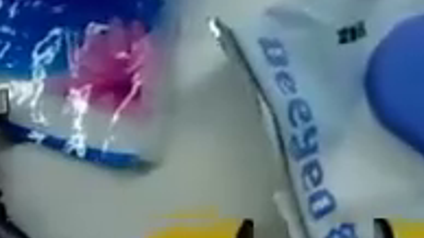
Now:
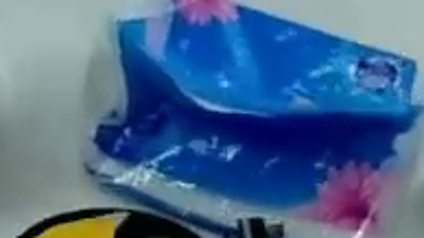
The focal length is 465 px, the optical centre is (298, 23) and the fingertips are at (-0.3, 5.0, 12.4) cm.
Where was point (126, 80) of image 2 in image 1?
out of view
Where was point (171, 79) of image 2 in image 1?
out of view
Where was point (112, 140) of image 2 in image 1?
out of view
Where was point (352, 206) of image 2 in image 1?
[114, 80]
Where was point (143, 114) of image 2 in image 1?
out of view
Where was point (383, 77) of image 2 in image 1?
out of view
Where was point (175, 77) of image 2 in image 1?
out of view
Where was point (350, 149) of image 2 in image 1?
[116, 2]
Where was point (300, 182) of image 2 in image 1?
[50, 45]
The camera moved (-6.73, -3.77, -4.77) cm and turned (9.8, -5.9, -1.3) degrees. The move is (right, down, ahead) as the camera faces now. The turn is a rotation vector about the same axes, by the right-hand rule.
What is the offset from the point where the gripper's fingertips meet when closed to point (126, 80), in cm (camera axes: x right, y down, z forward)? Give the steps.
Match in image 1: out of view, so can't triangulate
Estimated depth ≈ 17.9 cm
Right of the camera ≈ -7.0 cm
Down from the camera ≈ 2.3 cm
Offset = (right, down, depth) − fingertips = (-7.0, 2.3, 17.9) − (-0.3, 5.0, 12.4) = (-6.7, -2.7, 5.5) cm
Between the fingers? no
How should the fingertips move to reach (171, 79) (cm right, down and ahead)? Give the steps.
Match in image 1: out of view, so can't triangulate
Estimated depth ≈ 17.9 cm
Right of the camera = (x − centre x) × depth ÷ focal length = (171 − 298) × 17.9 ÷ 465 = -4.9 cm
Down from the camera = (y − centre y) × depth ÷ focal length = (79 − 23) × 17.9 ÷ 465 = 2.2 cm
Offset = (right, down, depth) − fingertips = (-4.9, 2.2, 17.9) − (-0.3, 5.0, 12.4) = (-4.6, -2.8, 5.5) cm
Between the fingers? no
